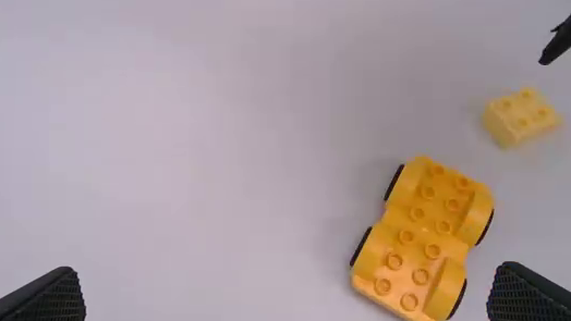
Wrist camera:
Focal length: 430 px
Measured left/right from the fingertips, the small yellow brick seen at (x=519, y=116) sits 15.7 centimeters to the right.
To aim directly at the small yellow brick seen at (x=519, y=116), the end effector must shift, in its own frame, down.
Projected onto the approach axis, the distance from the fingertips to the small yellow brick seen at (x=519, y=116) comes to 19.1 centimeters.
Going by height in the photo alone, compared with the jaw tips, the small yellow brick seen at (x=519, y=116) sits higher.
